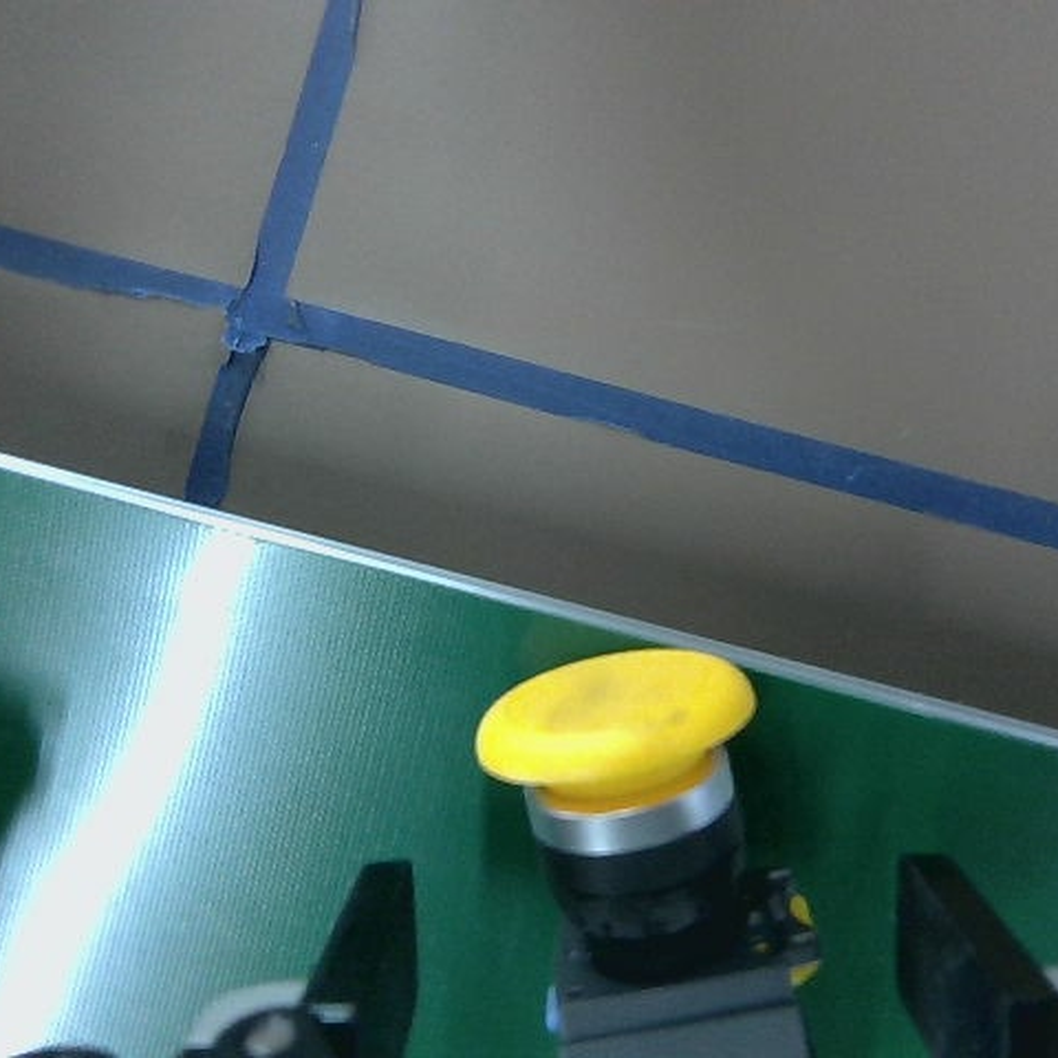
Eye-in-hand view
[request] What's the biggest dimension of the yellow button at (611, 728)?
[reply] Approximately 0.043 m.
